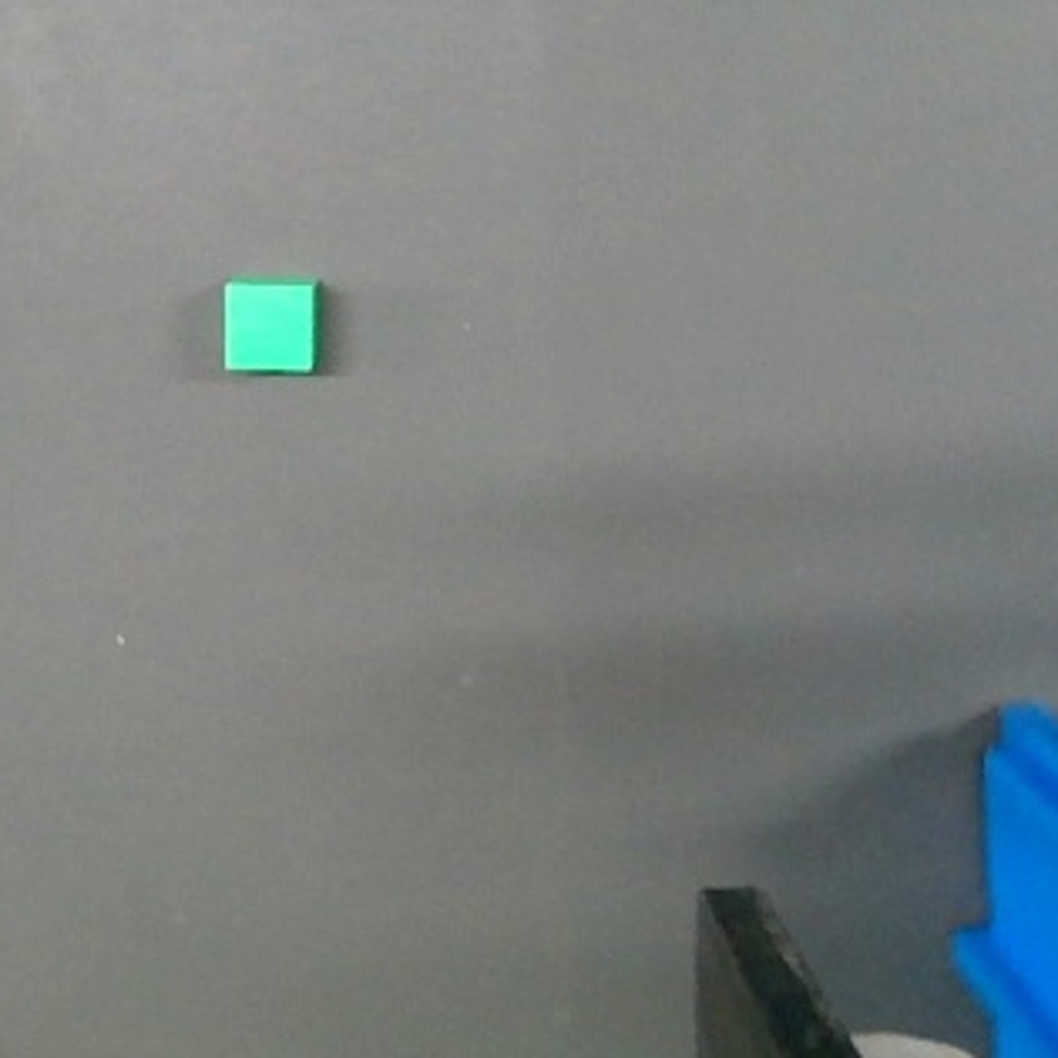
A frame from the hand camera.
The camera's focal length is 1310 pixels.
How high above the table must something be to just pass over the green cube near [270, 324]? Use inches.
1.2 inches

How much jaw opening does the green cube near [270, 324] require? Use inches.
1.4 inches

